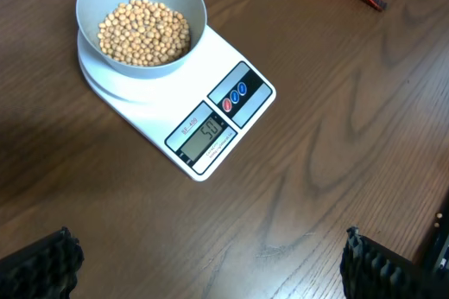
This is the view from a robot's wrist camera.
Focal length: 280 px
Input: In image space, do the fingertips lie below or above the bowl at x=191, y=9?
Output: Below
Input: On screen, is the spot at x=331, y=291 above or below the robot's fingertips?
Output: Below
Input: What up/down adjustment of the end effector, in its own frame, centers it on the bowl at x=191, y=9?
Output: Up: 8 centimetres
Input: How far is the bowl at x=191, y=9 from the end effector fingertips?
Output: 27 centimetres
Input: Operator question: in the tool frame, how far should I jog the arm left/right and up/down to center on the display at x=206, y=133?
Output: Left: 1 centimetre and down: 5 centimetres
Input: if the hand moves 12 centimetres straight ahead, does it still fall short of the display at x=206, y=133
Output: Yes
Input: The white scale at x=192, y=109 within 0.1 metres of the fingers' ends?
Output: No
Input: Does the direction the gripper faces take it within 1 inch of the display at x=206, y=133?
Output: No
